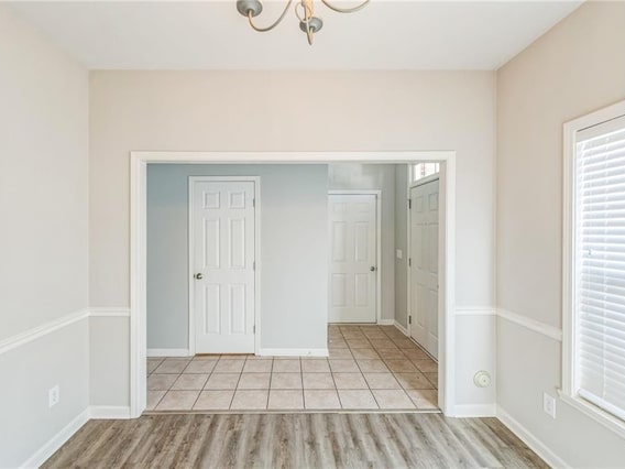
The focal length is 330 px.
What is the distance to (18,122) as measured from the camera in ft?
6.01

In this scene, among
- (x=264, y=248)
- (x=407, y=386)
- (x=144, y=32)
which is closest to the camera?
(x=144, y=32)

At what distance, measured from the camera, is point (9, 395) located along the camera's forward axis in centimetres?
176

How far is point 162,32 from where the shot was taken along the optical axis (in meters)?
2.03

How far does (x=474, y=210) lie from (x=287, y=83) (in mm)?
1729

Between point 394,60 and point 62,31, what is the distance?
217 centimetres

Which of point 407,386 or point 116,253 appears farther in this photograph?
point 407,386

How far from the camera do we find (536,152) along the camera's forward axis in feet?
7.33

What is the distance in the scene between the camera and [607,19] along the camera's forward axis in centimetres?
174

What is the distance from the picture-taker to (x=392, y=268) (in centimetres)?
512

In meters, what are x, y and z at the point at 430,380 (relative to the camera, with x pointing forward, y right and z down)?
(3.19, 1.10, 1.37)

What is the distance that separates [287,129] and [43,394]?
2388mm

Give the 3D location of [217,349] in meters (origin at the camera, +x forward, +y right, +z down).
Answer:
(3.79, -1.10, 1.32)

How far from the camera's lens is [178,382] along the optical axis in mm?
3063

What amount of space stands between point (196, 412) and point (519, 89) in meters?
3.34

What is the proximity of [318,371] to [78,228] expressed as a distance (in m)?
2.47

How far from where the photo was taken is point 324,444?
2218 mm

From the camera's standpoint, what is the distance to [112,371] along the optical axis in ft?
8.09

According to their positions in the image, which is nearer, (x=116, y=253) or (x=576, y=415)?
(x=576, y=415)

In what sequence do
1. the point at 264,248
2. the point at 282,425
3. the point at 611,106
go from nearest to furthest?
the point at 611,106, the point at 282,425, the point at 264,248

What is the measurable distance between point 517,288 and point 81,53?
3.44 m

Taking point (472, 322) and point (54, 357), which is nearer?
point (54, 357)

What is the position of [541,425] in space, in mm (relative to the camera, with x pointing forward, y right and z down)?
(2175, 1441, 1203)
